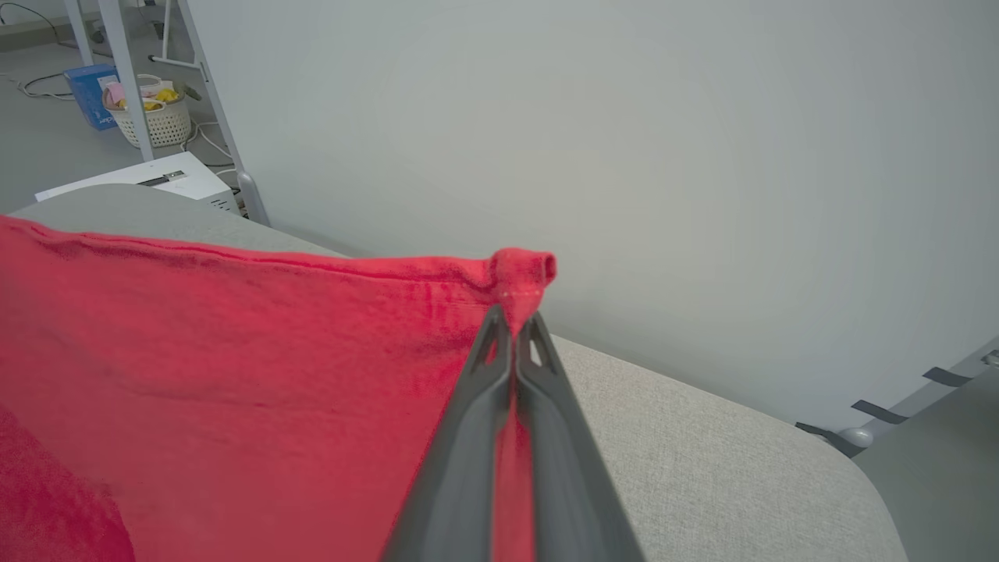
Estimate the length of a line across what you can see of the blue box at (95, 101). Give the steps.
True span ≈ 23.1 cm
Opposite edges: (89, 66), (101, 129)
Span in the image = √((101 - 89)² + (129 - 66)²) = 64 px
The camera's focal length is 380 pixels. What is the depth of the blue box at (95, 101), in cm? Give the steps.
Depth = focal length · true span / span in the image = 380 · 23.1 / 64 = 137.2 cm
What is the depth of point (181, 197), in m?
0.549
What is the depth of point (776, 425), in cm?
39.9
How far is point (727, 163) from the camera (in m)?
0.403
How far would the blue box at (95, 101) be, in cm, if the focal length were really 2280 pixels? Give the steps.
Depth = focal length · true span / span in the image = 2280 · 23.1 / 64 = 822.9 cm
